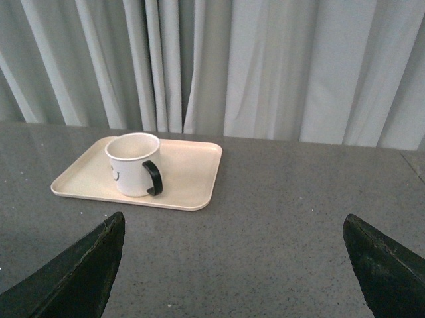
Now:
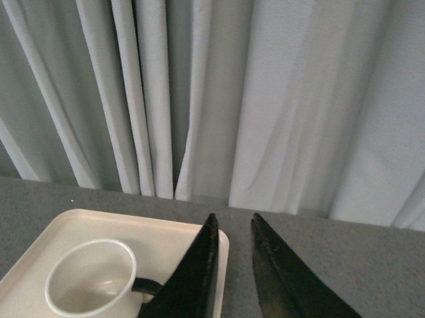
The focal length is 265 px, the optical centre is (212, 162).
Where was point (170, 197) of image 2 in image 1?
[180, 131]
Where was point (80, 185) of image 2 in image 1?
[110, 127]
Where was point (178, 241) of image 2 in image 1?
[187, 153]
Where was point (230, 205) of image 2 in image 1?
[224, 135]
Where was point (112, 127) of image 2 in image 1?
[139, 73]
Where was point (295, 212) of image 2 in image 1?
[272, 137]
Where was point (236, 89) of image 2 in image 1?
[224, 40]
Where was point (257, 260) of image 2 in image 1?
on the gripper
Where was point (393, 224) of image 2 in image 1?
[343, 143]
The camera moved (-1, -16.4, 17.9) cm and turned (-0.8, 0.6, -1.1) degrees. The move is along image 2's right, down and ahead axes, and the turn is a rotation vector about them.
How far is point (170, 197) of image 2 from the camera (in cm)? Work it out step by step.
Match in image 1: (180, 131)
Lens distortion: small
Without the rotation = (180, 131) rotated by (0.8, -0.6, 1.1) degrees = (178, 127)
Disparity in y = 127 - 197 = -70 px
Pixels from centre = 127 - 162 = -35 px
Depth = (focal length * move down - pixels from centre * move ahead) / disparity = (265 * (-16.4) - (-35) * 17.9) / (-70) = (-4346 - (-626.5)) / (-70) = -3719.5 / (-70) = 53.1 cm
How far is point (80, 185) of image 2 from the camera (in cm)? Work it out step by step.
Match in image 1: (110, 127)
Lens distortion: small
Without the rotation = (110, 127) rotated by (0.8, -0.6, 1.1) degrees = (107, 121)
Disparity in y = 121 - 185 = -64 px
Pixels from centre = 121 - 162 = -41 px
Depth = (focal length * move down - pixels from centre * move ahead) / disparity = (265 * (-16.4) - (-41) * 17.9) / (-64) = (-4346 - (-733.9)) / (-64) = -3612.1 / (-64) = 56.4 cm
